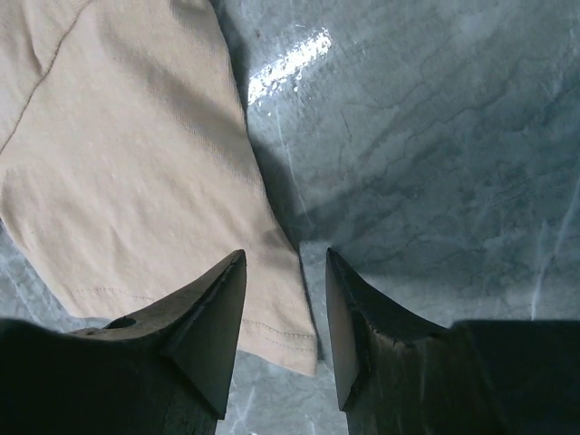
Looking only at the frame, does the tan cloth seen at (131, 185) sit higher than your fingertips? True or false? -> True.
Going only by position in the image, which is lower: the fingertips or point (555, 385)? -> Point (555, 385) is lower in the image.
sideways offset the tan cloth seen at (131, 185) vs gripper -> It's 76 mm to the left.
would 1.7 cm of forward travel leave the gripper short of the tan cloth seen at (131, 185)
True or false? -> true
